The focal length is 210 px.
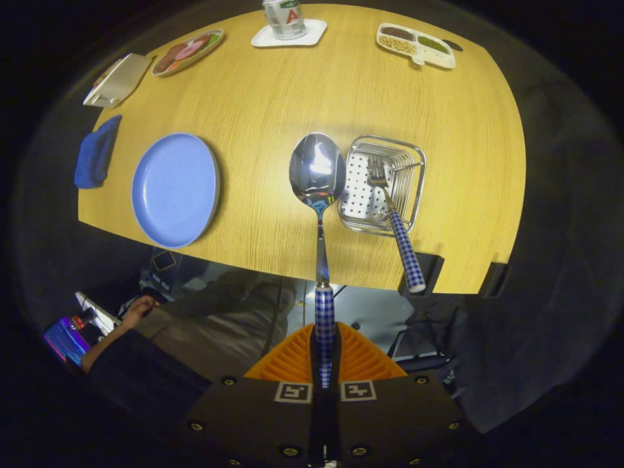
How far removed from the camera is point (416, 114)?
248 millimetres

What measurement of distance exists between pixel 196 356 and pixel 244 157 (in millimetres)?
358

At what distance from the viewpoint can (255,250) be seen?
12.54 inches

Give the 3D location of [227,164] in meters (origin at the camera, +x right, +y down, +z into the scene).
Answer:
(-0.132, -0.123, 0.295)

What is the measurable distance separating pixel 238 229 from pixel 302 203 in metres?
0.11

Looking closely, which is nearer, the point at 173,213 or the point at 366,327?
the point at 173,213

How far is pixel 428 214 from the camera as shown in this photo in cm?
28.1

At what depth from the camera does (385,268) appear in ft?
1.02

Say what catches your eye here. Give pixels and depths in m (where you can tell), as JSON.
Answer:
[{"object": "spoon", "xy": [317, 174]}, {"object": "fork", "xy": [395, 223], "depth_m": 0.188}, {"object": "divided snack tray", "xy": [416, 44]}, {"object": "wooden table", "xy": [296, 84], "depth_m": 0.257}, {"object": "oval dish", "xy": [187, 52]}, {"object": "folded blue cloth", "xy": [96, 154]}]

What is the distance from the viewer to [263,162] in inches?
11.44

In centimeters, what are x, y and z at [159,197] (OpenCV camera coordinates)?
(-27.8, -7.8, 31.0)

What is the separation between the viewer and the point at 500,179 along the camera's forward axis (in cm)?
24.9

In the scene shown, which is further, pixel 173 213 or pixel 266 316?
pixel 266 316

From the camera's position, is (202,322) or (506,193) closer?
(506,193)

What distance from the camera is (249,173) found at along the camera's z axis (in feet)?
0.97

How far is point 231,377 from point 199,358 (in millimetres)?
273

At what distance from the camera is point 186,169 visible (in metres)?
0.30

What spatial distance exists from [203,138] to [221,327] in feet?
1.30
